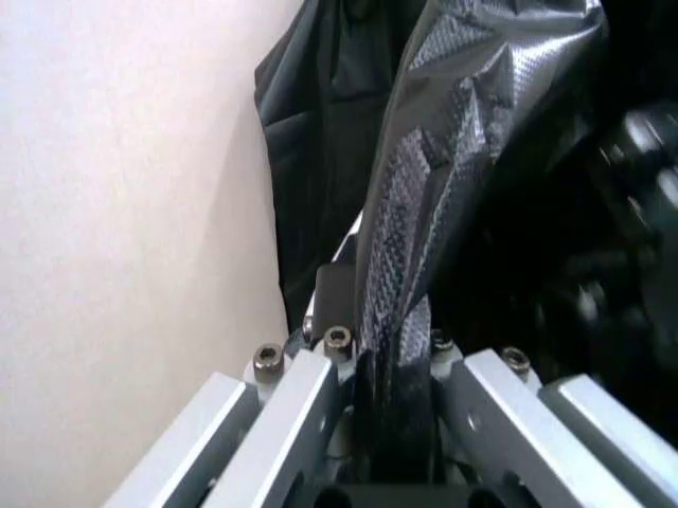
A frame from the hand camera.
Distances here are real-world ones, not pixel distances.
If I drew a straight line from pixel [50, 293] to pixel [38, 422], how long would it be?
0.113 metres

If I drew a straight line from pixel [232, 101] to pixel [246, 35], how long would it be?
0.051 metres

If I drew a straight line from pixel [155, 330] to pixel [73, 370], how long would it be?
0.085 metres

Pixel [232, 101] is how far from the camera?
0.359 metres

Estimate the camera's range to pixel [50, 293].
0.340 metres

Quick one: depth of pixel [246, 143]?
0.377 metres

Camera-to-pixel [38, 422] range?
0.364 metres

